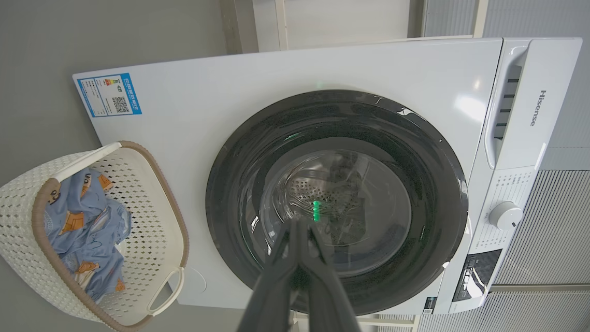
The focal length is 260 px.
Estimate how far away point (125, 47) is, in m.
0.54
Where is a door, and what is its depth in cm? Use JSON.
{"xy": [337, 114], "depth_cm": 37.2}
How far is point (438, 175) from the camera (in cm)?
39.8
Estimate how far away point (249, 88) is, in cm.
38.6
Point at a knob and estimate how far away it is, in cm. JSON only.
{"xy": [505, 214], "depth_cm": 44.4}
